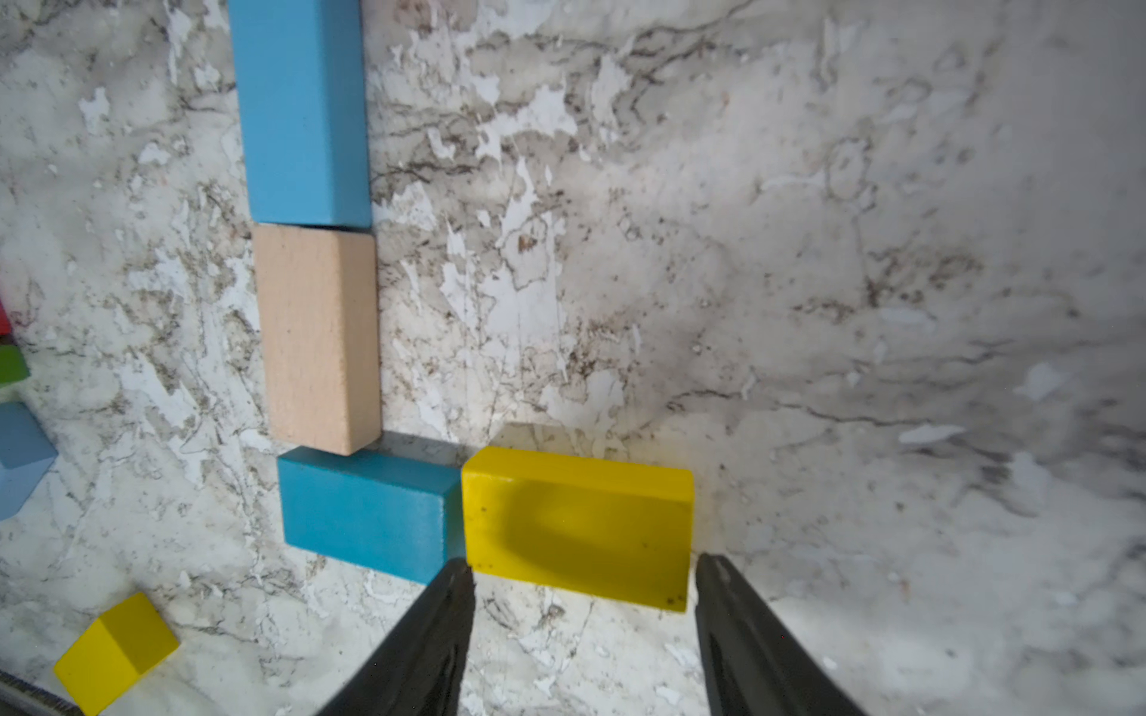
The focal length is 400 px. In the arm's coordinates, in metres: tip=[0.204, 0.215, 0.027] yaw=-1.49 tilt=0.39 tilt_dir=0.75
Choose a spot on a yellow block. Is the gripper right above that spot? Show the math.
Yellow block: pixel (576, 527)
Where the gripper would land: (578, 582)
Offset right in the picture ≈ -0.001 m
Offset up in the picture ≈ 0.013 m
Picture right, in the arm's axes = (cos(yaw), sin(yaw)) = (cos(-1.49), sin(-1.49)) = (0.081, -0.997)
Picture up, in the arm's axes = (-sin(yaw), cos(yaw)) = (0.997, 0.081)
Move = offset right × picture right + offset up × picture up = -0.001 × (0.081, -0.997) + 0.013 × (0.997, 0.081) = (0.013, 0.002) m
New position = tip + move = (0.204, 0.215) + (0.013, 0.002) = (0.217, 0.217) m
Length of the move = √(0.013² + 0.002²) = 0.013 m
Lined up (within 0.02 m)? 0.013 < 0.02, so yes
